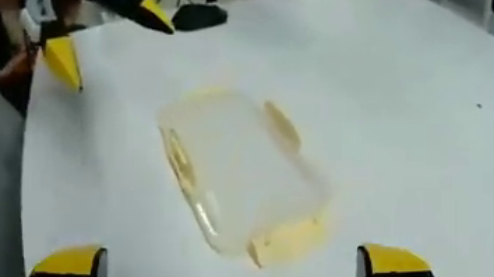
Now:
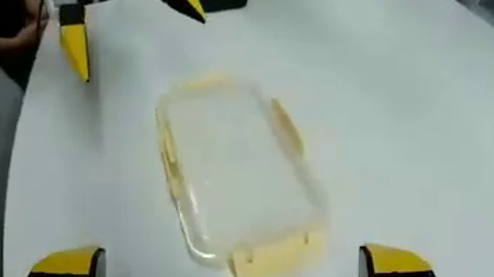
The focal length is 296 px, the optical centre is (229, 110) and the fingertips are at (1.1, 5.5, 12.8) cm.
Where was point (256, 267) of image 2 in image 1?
[272, 250]
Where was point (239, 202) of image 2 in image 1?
[249, 193]
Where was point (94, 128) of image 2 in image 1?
[100, 143]
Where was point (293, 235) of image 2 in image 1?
[303, 218]
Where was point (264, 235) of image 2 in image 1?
[276, 221]
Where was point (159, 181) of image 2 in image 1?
[170, 183]
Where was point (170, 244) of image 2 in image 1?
[187, 237]
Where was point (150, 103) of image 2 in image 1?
[151, 117]
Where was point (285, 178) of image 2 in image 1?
[287, 170]
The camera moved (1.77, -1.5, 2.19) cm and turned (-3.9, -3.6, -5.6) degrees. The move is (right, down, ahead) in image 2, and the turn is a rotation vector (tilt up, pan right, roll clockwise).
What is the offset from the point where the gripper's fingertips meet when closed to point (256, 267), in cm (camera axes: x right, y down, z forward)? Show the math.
In image 1: (272, 250)
Lens distortion: too large to triangulate
Estimated depth ≈ 18.1 cm
Right of the camera ≈ 1.8 cm
Down from the camera ≈ 10.8 cm
From the fingertips = (right, down, depth) - fingertips = (1.8, 10.8, 18.1) - (1.1, 5.5, 12.8) = (0.7, 5.3, 5.3) cm
If I closed now, would that point be between the fingertips? no
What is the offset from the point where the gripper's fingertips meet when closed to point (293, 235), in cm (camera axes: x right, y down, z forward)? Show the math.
In image 1: (303, 218)
Lens distortion: too large to triangulate
Estimated depth ≈ 20.0 cm
Right of the camera ≈ 4.8 cm
Down from the camera ≈ 9.2 cm
From the fingertips = (right, down, depth) - fingertips = (4.8, 9.2, 20.0) - (1.1, 5.5, 12.8) = (3.7, 3.7, 7.2) cm
If I closed now, would that point be between the fingertips? no
